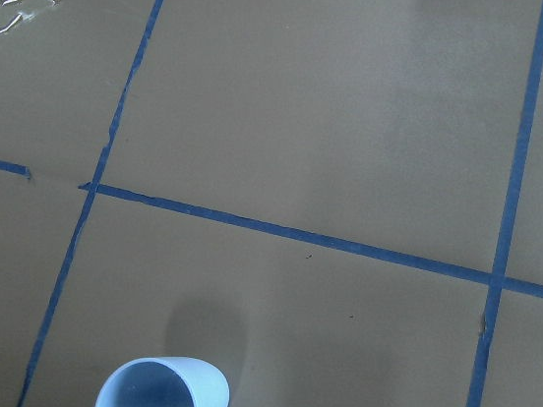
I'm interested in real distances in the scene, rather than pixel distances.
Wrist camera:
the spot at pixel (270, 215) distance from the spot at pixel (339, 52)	178mm
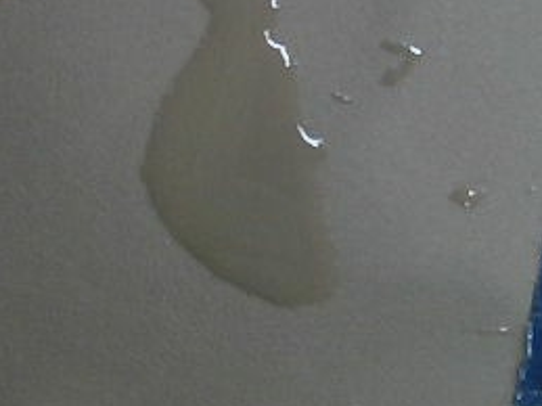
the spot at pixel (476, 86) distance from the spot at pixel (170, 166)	64mm
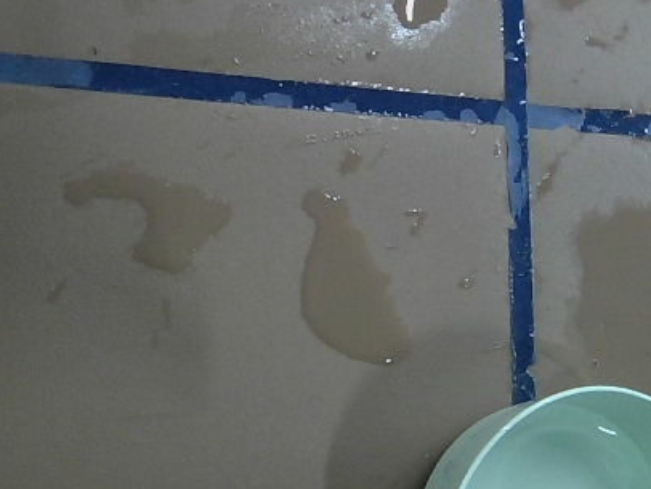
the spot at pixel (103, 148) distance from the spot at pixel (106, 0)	50mm
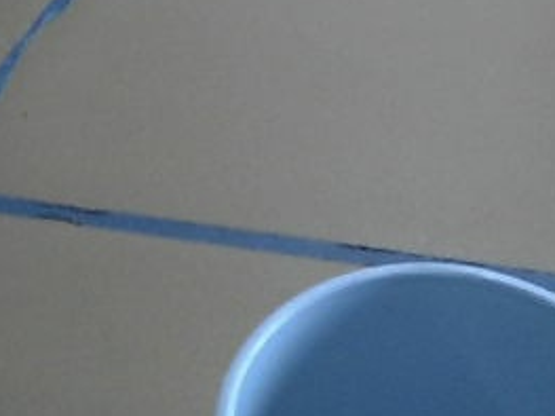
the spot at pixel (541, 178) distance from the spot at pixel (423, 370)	209mm
